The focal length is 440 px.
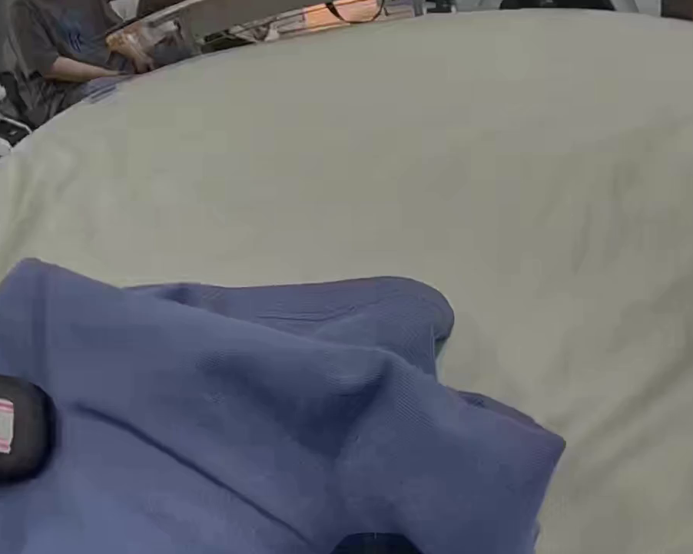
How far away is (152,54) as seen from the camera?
1.392 metres

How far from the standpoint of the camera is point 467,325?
0.152 metres

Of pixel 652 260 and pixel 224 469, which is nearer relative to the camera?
pixel 224 469

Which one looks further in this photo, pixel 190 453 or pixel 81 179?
pixel 81 179

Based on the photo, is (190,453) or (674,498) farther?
(190,453)

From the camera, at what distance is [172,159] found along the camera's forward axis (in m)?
0.375

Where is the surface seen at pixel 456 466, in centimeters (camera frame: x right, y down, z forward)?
(2.8, 4.7, 10.1)

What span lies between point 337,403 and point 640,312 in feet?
0.379

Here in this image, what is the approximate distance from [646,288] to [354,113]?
0.882 ft

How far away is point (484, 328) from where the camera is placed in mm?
149

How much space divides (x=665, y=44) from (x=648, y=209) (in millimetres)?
538

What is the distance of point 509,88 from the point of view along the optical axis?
0.341 metres

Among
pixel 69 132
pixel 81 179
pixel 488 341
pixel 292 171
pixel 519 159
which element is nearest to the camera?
pixel 488 341

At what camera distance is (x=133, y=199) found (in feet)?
1.065

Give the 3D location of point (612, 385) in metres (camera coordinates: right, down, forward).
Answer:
(0.085, 0.032, 0.119)

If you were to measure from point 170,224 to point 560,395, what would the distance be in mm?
245

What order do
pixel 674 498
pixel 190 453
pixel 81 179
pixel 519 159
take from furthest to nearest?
pixel 81 179 > pixel 519 159 > pixel 190 453 > pixel 674 498

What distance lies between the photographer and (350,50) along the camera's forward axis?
60.5 cm

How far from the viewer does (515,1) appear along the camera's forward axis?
1055 mm

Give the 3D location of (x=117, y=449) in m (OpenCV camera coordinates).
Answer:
(-0.079, 0.055, 0.127)

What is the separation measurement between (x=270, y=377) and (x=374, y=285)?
0.062 m

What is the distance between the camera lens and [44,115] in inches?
54.09

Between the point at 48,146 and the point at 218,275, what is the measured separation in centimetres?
74.5
